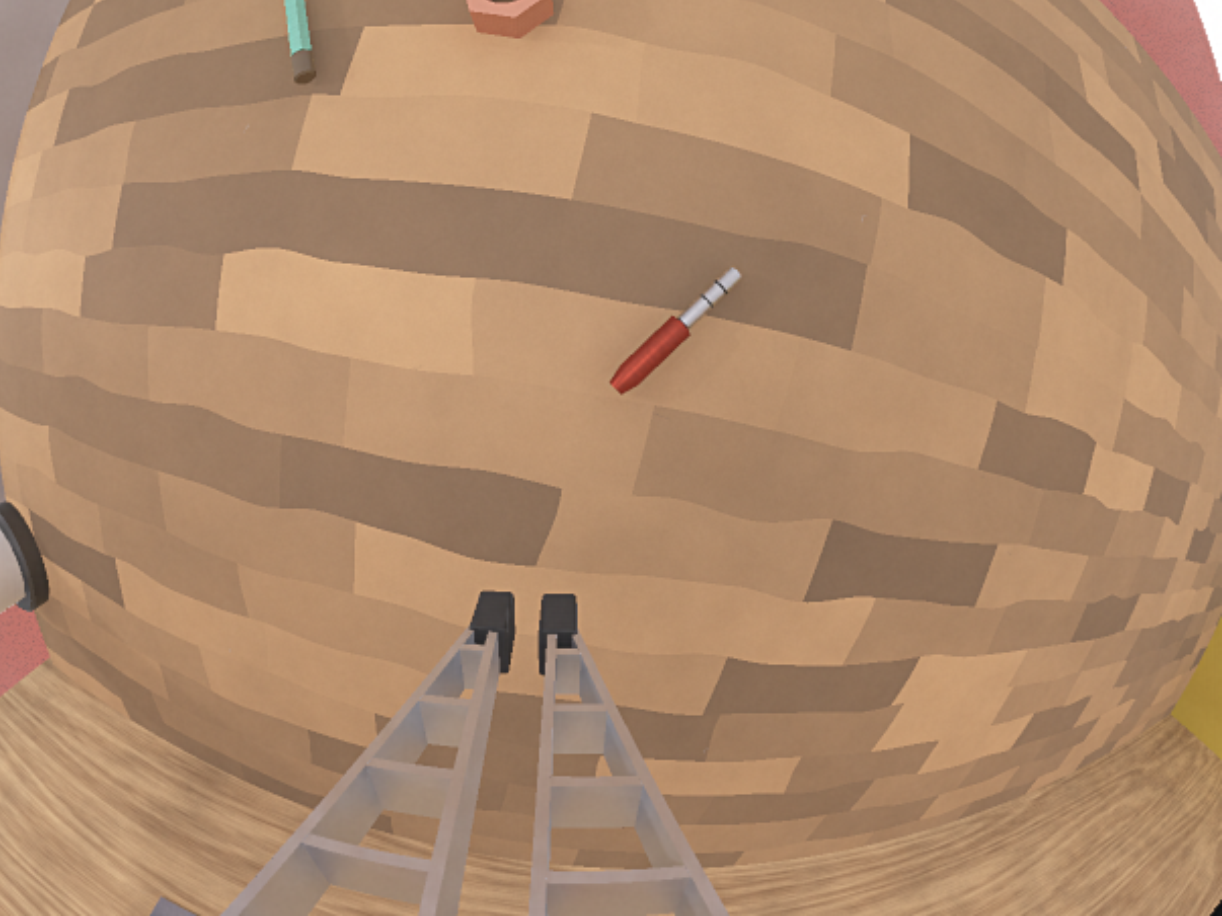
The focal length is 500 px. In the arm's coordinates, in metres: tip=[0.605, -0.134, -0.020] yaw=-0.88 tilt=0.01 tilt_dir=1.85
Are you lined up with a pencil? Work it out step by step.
Pencil: pixel (296, 15)
Spot straight below the gripper: (544, 520)
Error right in the picture ≈ -0.116 m
Error up in the picture ≈ 0.224 m
Picture right, in the arm's axes = (cos(yaw), sin(yaw)) = (cos(-0.88), sin(-0.88)) = (0.637, -0.771)
Picture up, in the arm's axes = (-sin(yaw), cos(yaw)) = (0.771, 0.637)
Move = error right · picture right + error up · picture up = -0.116 · (0.637, -0.771) + 0.224 · (0.771, 0.637) = (0.099, 0.232) m
New position = tip + move = (0.605, -0.134) + (0.099, 0.232) = (0.704, 0.098) m
Distance to move = √(0.099² + 0.232²) = 0.252 m
Lined up (within 0.02 m)? 0.252 ≥ 0.02, so no
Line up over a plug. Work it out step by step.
Plug: pixel (671, 335)
Spot straight below the gripper: (544, 520)
Error right in the picture ≈ 0.045 m
Error up in the picture ≈ 0.075 m
Picture right, in the arm's axes = (cos(yaw), sin(yaw)) = (cos(-0.88), sin(-0.88)) = (0.637, -0.771)
Picture up, in the arm's axes = (-sin(yaw), cos(yaw)) = (0.771, 0.637)
Move = error right · picture right + error up · picture up = 0.045 · (0.637, -0.771) + 0.075 · (0.771, 0.637) = (0.086, 0.013) m
New position = tip + move = (0.605, -0.134) + (0.086, 0.013) = (0.691, -0.121) m
Distance to move = √(0.086² + 0.013²) = 0.087 m
Already lined up (within 0.02 m)? 0.087 ≥ 0.02, so no
